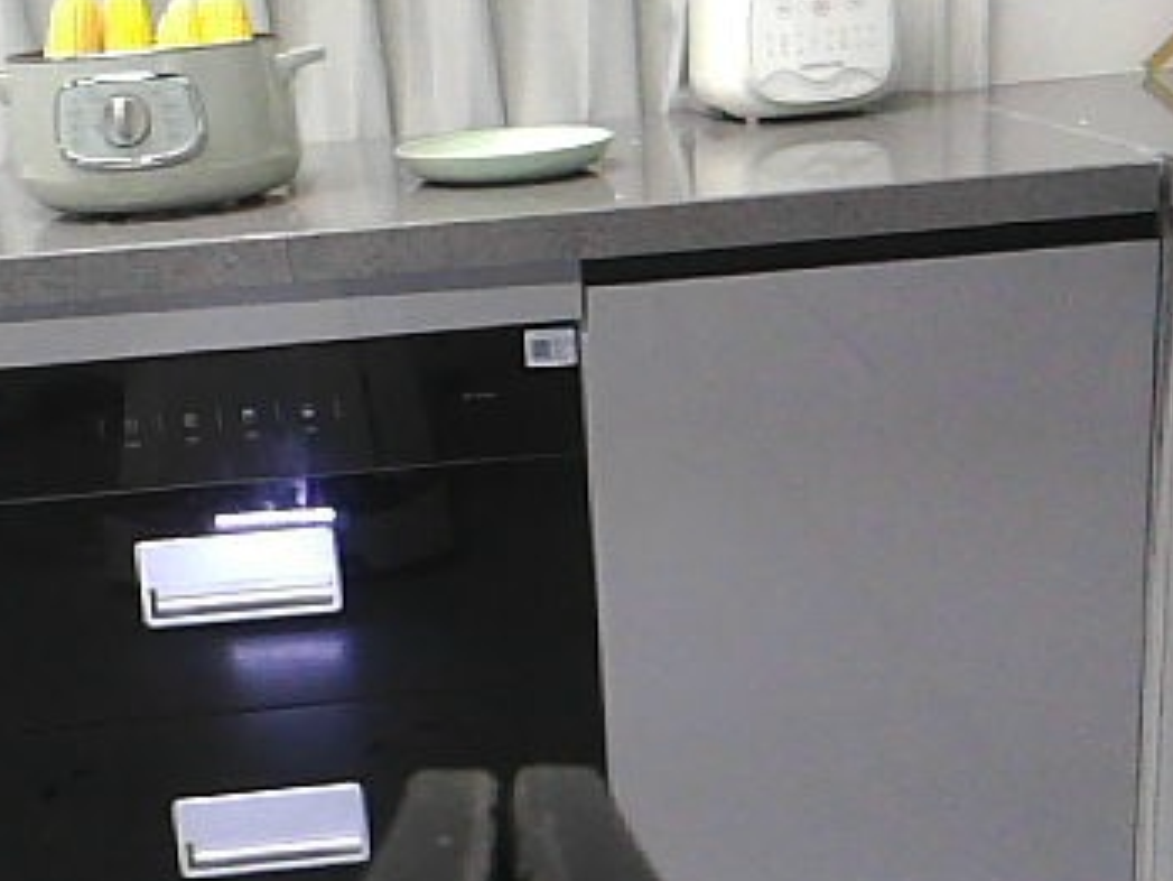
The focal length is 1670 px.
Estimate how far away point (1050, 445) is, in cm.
138.5
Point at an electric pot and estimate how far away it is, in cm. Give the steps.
Location: (166, 126)
Edges: (10, 140), (294, 115)
Size in pixels = √((294 − 10)² + (140 − 115)²) = 285 px
True size ≈ 24.0 cm
Distance from the camera = focal length × true size ÷ size in pixels = 1670 × 24.0 ÷ 285 = 140.6 cm
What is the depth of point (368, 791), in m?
1.468
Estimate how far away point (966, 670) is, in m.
1.452
